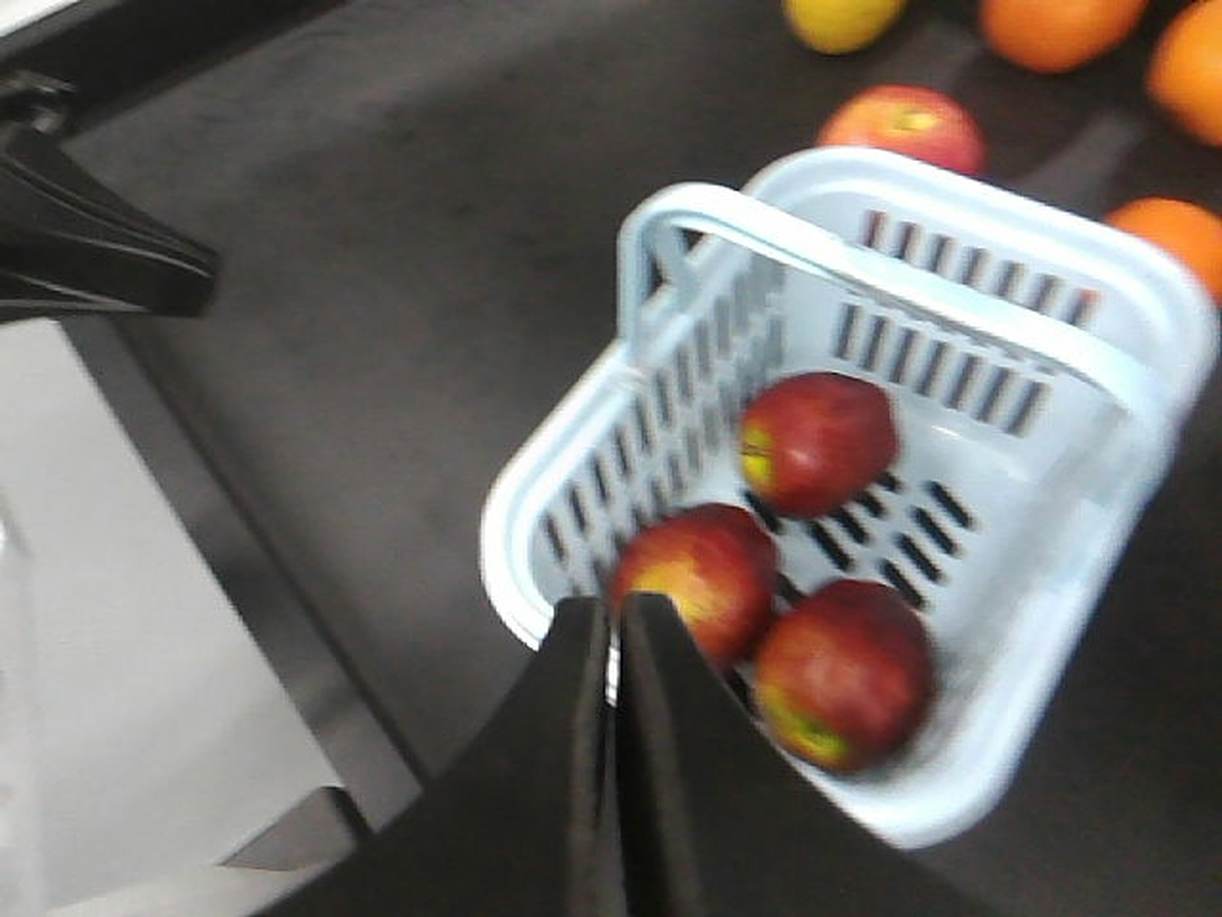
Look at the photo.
the depth at the apples? A rough figure will do.
In this image, the depth of the apples is roughly 448 mm.
Not the length, the width: how wide is the apples? A rough figure will do.
The apples is roughly 77 mm across.
